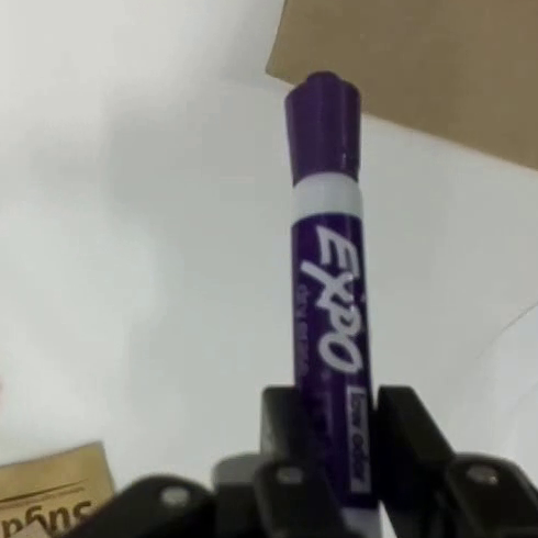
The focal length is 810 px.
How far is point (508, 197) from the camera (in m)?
0.306
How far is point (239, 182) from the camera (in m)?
0.302
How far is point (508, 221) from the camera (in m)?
0.309
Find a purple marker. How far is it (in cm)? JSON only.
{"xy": [328, 315], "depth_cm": 17.0}
